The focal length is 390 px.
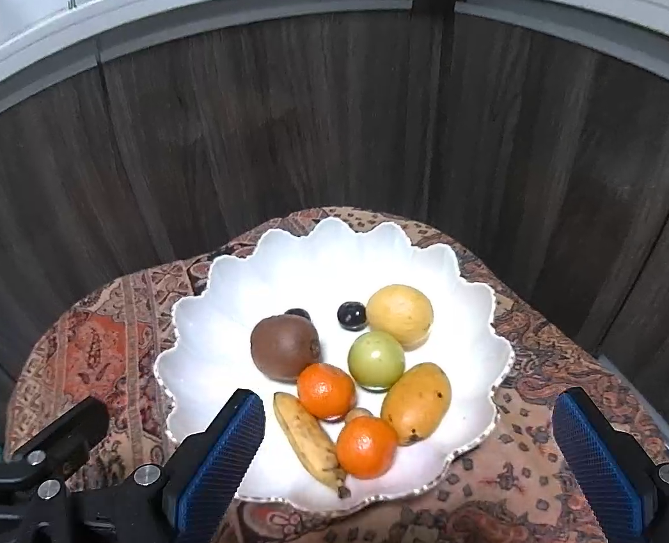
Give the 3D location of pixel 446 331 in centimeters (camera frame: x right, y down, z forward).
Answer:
(9.9, 5.4, 34.0)

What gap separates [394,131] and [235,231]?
27.6 cm

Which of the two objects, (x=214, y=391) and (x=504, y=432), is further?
(x=214, y=391)

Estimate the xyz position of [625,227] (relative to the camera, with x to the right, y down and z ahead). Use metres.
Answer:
(0.269, -0.044, 0.295)

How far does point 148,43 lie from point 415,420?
0.468 metres

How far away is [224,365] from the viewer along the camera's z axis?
342 mm

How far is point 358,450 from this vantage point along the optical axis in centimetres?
24.6

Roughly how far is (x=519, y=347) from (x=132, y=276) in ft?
1.547

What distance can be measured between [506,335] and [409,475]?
0.588ft

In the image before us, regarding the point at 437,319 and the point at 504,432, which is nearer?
the point at 504,432

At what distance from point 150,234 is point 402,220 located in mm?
352

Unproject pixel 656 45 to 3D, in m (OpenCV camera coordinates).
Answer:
(0.244, -0.188, 0.196)

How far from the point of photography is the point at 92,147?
0.406 meters

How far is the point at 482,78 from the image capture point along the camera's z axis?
421 millimetres

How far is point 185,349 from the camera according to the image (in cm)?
32.3

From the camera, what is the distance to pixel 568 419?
0.291ft

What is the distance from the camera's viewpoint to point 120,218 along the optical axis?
480 millimetres

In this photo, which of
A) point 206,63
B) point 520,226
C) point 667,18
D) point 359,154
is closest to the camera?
point 667,18

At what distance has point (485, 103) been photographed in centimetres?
43.3

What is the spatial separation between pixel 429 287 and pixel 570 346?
15.9cm

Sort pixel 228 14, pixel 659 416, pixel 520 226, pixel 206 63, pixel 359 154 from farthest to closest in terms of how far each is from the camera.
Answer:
pixel 359 154 > pixel 520 226 > pixel 206 63 > pixel 228 14 > pixel 659 416

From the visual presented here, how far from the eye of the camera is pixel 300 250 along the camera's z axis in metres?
0.404

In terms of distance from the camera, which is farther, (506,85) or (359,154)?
(359,154)
